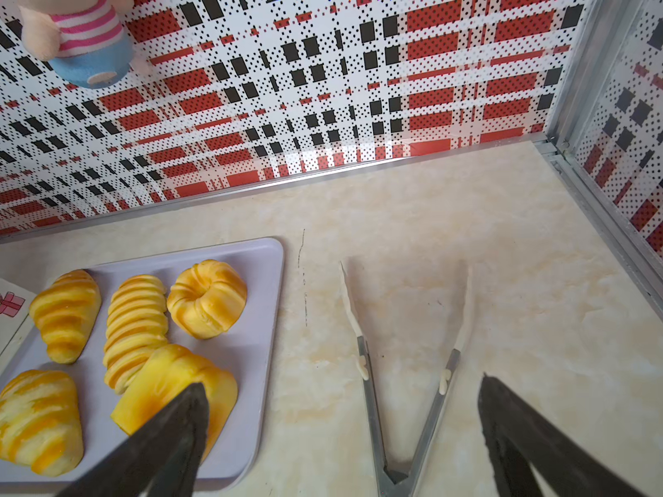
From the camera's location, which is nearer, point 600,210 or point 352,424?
point 352,424

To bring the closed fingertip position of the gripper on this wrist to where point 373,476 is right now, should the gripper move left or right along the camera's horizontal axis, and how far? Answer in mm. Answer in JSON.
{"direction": "right", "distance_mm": 33}

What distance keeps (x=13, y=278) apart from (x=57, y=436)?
15.52 inches

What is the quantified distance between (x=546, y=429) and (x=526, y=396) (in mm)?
225

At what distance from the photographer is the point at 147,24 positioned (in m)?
0.37

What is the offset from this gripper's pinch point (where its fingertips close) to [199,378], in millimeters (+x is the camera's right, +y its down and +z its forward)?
(-130, 68, 179)

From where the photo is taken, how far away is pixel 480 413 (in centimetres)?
9.5

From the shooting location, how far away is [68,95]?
1.453 ft

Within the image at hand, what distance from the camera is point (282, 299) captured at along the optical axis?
0.36 m

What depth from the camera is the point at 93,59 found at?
30.9 centimetres

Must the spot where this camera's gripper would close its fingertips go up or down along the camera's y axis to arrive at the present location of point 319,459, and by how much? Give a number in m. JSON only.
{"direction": "down", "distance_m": 0.129}

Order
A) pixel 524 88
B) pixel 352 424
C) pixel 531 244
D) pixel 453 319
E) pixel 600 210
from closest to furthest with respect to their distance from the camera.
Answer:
pixel 352 424
pixel 453 319
pixel 531 244
pixel 600 210
pixel 524 88

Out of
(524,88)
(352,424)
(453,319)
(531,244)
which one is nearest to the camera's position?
(352,424)

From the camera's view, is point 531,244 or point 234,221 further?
point 234,221

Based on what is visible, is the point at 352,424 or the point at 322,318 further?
the point at 322,318

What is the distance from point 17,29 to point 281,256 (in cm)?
44.2

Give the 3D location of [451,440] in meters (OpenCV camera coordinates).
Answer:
(0.104, 0.155, 0.240)

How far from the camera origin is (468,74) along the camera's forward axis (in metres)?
0.40

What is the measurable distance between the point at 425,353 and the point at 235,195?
41.7 centimetres

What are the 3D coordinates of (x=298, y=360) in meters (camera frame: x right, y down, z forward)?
(-0.036, 0.115, 0.312)

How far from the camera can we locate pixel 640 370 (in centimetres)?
23.4

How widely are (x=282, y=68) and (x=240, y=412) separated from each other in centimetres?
42.6

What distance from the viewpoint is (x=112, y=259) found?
0.50m

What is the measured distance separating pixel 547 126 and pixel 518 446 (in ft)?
1.76

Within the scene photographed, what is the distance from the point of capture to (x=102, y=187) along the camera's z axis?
0.58 m

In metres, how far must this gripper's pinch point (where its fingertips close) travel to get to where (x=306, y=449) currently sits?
0.21

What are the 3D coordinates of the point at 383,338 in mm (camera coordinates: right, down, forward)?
(57, 91, 303)
